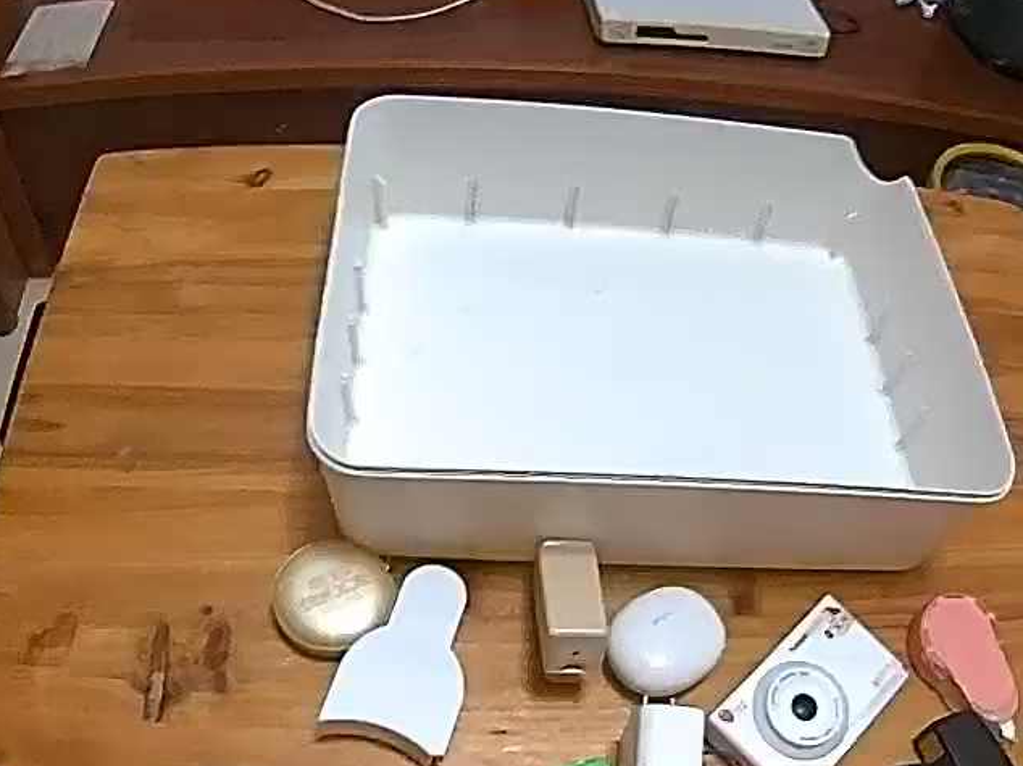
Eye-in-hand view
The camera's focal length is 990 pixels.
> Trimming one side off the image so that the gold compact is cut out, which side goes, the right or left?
Left.
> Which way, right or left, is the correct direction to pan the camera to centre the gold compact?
Left.
